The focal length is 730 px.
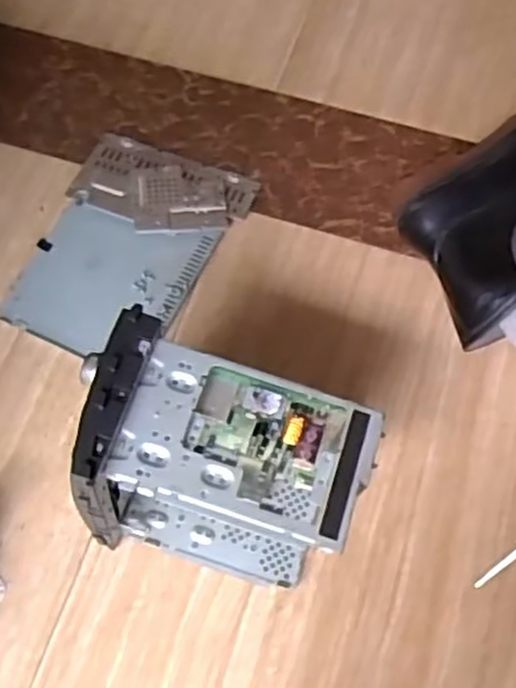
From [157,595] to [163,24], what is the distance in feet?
2.044

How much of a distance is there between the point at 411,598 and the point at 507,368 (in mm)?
227

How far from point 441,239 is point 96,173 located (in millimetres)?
350

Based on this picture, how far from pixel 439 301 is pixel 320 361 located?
124 mm

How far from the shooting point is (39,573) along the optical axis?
0.594 m

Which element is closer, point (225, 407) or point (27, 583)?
point (225, 407)

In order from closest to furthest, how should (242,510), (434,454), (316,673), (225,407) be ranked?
(242,510) < (225,407) < (316,673) < (434,454)

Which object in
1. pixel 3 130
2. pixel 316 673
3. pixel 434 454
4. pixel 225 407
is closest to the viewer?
pixel 225 407

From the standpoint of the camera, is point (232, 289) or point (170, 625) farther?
point (232, 289)

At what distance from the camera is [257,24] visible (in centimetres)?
86.1

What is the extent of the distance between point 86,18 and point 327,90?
0.289m

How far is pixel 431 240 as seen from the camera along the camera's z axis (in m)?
0.675

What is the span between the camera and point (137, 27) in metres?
0.849

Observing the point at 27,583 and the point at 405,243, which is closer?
the point at 27,583

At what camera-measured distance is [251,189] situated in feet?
2.470

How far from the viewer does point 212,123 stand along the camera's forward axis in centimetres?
78.7

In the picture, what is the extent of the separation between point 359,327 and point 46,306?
0.981ft

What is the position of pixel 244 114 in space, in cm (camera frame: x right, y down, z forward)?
(-1.5, -24.1, 79.3)

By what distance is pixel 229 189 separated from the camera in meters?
0.748

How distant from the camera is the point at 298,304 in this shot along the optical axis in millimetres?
706

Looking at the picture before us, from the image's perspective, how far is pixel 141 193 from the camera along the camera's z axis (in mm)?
733

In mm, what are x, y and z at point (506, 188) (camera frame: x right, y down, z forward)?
(220, -138, 672)

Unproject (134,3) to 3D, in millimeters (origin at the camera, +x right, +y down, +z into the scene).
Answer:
(-143, -389, 864)
